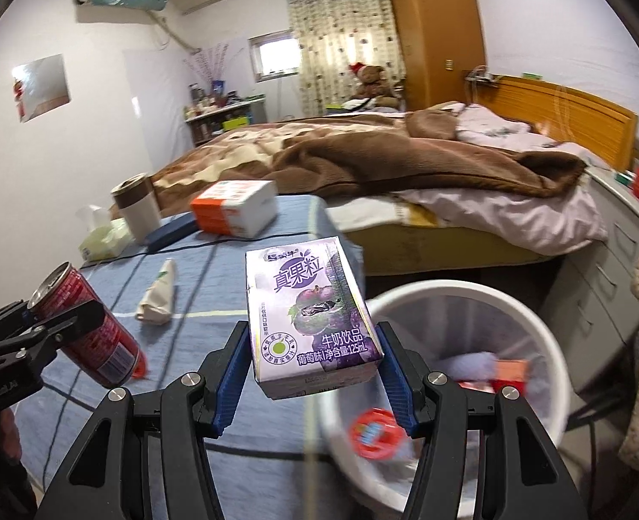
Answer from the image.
Going straight from the red round lid seen at 374,433 to the white bin seen at 531,321 covers 19.5 centimeters.
From the camera, the spot at pixel 246,104 is more distant than the purple milk carton seen at 310,317 by 198.3 centimeters.
The z-distance from the camera to the spot at pixel 287,95 is 232.5 centimeters.
The segment joining the spot at pixel 412,271 and the purple milk carton seen at 310,317 has a length of 63.4 centimeters.
The camera is separated from the white bin seen at 531,321 by 20.5 centimeters.
Depth comparison of the red round lid seen at 374,433 and the spot at pixel 169,120: the farther is the spot at pixel 169,120.
